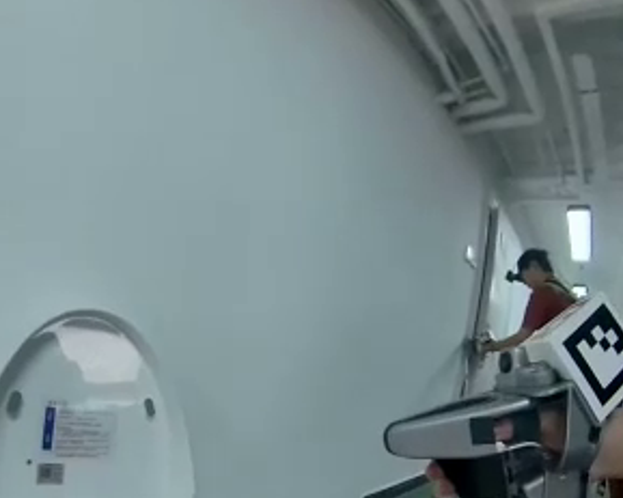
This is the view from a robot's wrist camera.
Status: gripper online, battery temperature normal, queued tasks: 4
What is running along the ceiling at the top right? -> Those are pipes.
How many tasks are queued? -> 4 tasks
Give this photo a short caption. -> Person in a red shirt by a door
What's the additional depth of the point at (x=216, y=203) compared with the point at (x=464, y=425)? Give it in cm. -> 63.1
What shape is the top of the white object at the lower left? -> Its top is rounded, like an arch.
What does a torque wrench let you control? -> How tightly a fastener is turned
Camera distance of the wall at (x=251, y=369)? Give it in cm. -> 84.0
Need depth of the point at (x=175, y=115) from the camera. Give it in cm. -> 76.8
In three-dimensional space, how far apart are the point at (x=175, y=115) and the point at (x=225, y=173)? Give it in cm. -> 19.0
